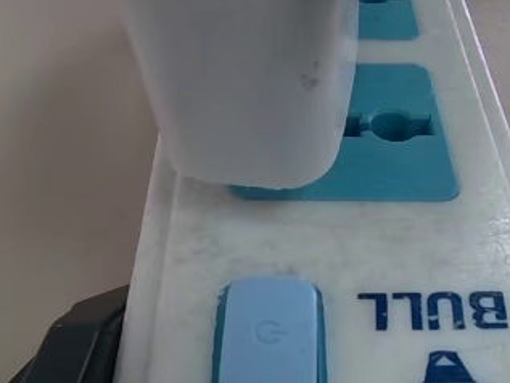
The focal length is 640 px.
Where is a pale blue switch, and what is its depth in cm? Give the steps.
Location: (267, 353)
Edges: (221, 348), (317, 354)
Size in pixels = sqrt((317 - 221)^2 + (354 - 348)^2) = 96 px
True size ≈ 1.1 cm
Depth = focal length * true size / size in pixels = 640 * 1.1 / 96 = 7.3 cm
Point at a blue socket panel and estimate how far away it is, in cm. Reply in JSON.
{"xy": [398, 142], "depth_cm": 10.3}
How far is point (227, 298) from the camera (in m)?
0.081
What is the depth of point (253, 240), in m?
0.091
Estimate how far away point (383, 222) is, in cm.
9.2
